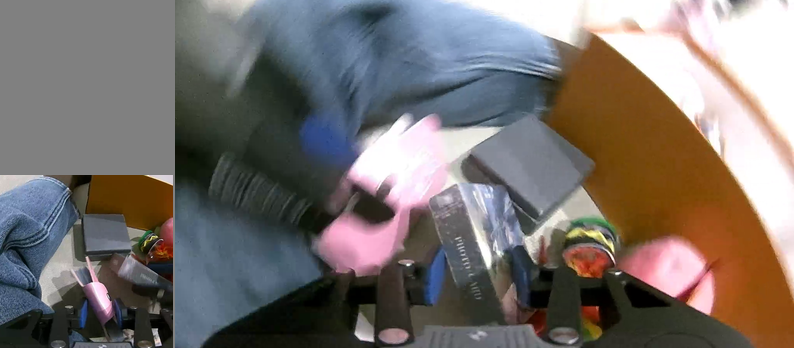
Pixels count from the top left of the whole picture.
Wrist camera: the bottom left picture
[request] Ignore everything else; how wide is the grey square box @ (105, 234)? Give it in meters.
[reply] About 0.073 m
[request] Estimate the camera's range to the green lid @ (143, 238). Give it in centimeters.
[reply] About 24.7 cm
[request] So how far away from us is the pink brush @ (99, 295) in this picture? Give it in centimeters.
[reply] About 14.1 cm
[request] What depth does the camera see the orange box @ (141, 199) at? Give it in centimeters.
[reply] About 21.2 cm
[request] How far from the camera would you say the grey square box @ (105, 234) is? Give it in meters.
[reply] About 0.225 m
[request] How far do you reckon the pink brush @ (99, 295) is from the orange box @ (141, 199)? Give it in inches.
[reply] About 6.5 in
